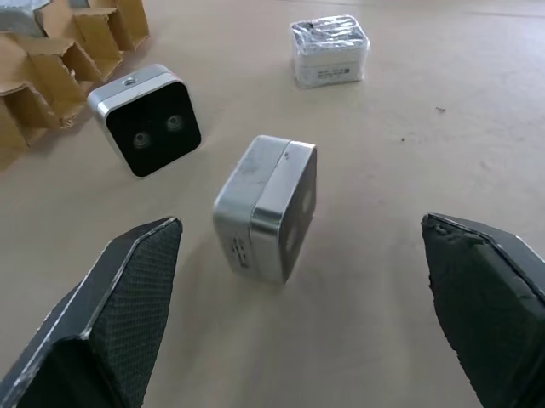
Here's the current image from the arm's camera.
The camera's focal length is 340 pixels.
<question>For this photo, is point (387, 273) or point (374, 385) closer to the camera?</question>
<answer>Point (374, 385).</answer>
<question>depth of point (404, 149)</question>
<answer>16.5 cm.</answer>
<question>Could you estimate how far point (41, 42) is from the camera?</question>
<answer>19.5 cm.</answer>
